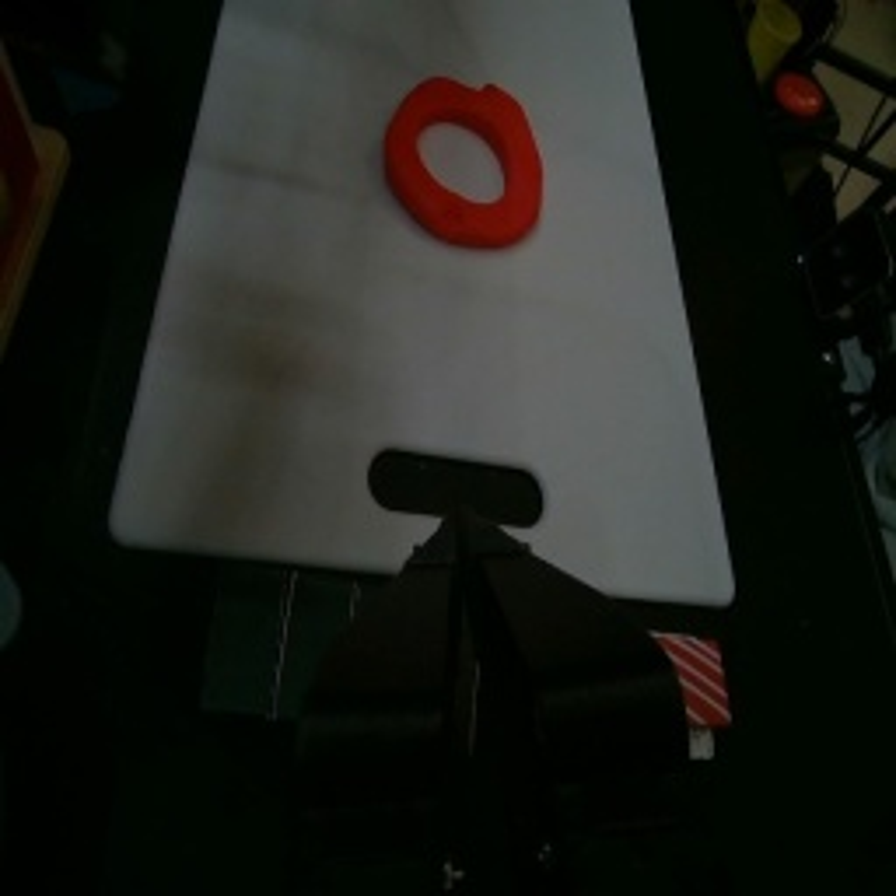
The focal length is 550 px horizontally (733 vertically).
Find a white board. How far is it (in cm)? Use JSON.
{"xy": [316, 351], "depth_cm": 25.3}
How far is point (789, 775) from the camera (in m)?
0.248
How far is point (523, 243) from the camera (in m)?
0.303
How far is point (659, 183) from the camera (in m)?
0.346
